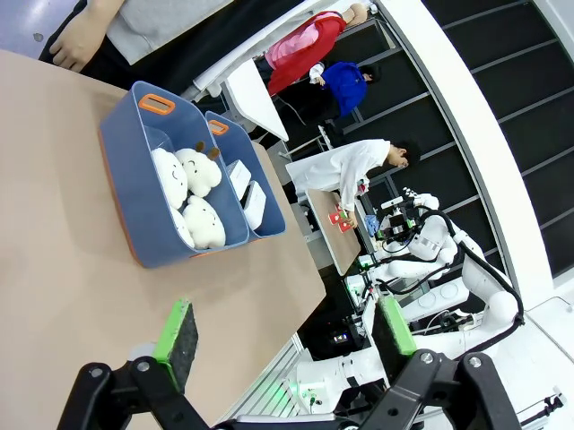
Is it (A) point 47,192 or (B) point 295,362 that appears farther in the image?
(B) point 295,362

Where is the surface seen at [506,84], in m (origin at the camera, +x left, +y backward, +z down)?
(-3.101, -3.565, -1.912)

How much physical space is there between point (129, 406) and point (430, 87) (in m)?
4.955

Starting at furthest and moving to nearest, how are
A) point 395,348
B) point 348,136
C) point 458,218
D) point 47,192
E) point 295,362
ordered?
point 348,136 > point 458,218 > point 295,362 > point 47,192 > point 395,348

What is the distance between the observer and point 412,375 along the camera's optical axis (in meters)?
0.089

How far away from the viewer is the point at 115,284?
37.0cm

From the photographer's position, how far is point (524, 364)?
281.3cm

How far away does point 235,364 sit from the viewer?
1.706 feet

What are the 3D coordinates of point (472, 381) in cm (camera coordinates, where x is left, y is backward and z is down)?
(-6.0, -8.4, 5.2)

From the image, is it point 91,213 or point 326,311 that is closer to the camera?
point 91,213

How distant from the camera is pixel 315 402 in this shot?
0.905m

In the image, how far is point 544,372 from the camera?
8.104ft

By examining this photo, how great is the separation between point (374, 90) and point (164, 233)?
4799mm

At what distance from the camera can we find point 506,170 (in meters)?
3.746

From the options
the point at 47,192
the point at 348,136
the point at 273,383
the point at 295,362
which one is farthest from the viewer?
the point at 348,136

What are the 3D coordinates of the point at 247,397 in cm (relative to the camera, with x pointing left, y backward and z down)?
(9.8, -71.7, 43.8)

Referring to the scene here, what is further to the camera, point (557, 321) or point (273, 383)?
point (557, 321)

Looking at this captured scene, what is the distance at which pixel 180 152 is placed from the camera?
1.758ft

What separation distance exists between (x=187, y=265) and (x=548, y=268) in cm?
503.1

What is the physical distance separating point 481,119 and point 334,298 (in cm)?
353.4

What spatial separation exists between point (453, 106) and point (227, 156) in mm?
4269

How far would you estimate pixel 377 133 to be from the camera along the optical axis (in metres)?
4.586

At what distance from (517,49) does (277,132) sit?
14.281ft
